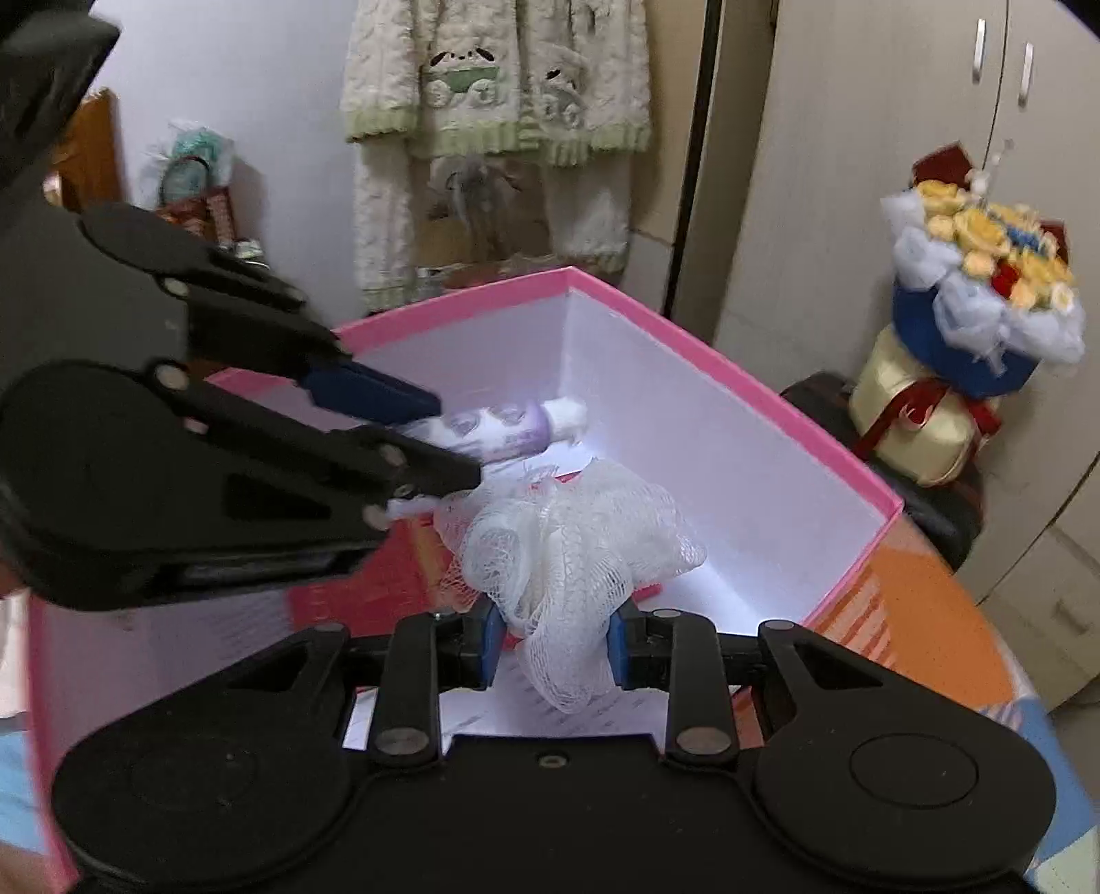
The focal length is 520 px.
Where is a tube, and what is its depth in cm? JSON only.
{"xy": [509, 427], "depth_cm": 18.1}
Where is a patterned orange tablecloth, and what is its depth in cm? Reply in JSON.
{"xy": [915, 619], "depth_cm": 25.0}
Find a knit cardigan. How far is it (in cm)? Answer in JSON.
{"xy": [496, 90], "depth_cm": 64.1}
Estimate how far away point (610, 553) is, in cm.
12.4
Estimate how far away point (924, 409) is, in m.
0.467
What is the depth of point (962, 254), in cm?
32.9
